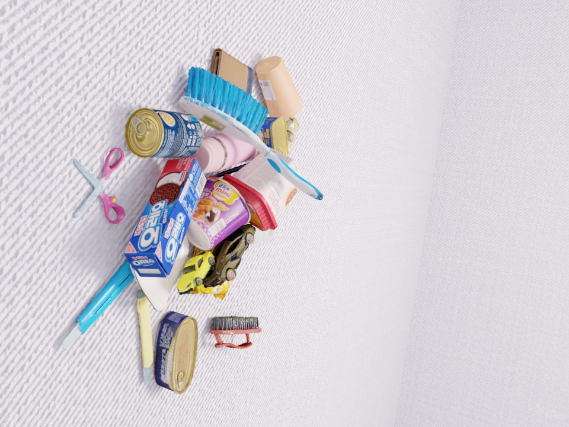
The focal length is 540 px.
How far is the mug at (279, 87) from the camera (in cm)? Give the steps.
Edges: (267, 57), (288, 119)
Physical size across the line of sight ≈ 13.9 cm
Apparent size = √((288 − 267)² + (119 − 57)²) = 65 px
Depth = focal length × physical size / apparent size = 540 × 13.9 / 65 = 115.5 cm
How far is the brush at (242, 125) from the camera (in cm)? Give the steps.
Edges: (180, 99), (322, 197)
Physical size across the line of sight ≈ 30.5 cm
Apparent size = √((322 − 180)² + (197 − 99)²) = 173 px
Depth = focal length × physical size / apparent size = 540 × 30.5 / 173 = 95.2 cm
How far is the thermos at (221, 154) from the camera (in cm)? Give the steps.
Edges: (199, 165), (251, 145)
Physical size across the line of sight ≈ 10.3 cm
Apparent size = √((251 − 199)² + (165 − 145)²) = 56 px
Depth = focal length × physical size / apparent size = 540 × 10.3 / 56 = 99.3 cm
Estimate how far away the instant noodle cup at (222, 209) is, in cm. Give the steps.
Edges: (230, 183), (203, 250)
Physical size across the line of sight ≈ 13.2 cm
Apparent size = √((230 − 203)² + (250 − 183)²) = 72 px
Depth = focal length × physical size / apparent size = 540 × 13.2 / 72 = 99.0 cm
